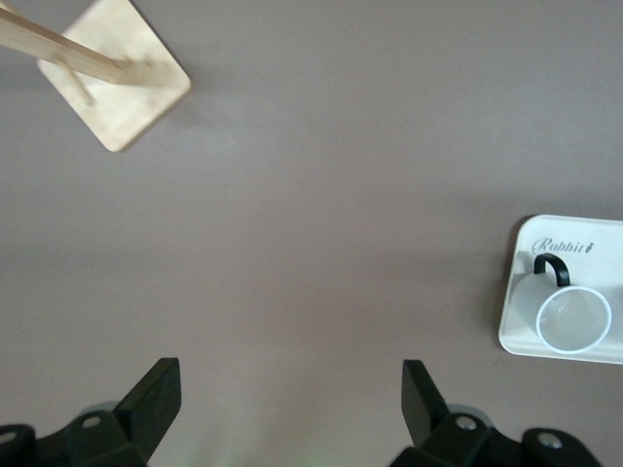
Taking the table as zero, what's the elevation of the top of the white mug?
~8.8 cm

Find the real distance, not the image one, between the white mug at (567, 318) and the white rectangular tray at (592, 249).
~11.0 cm

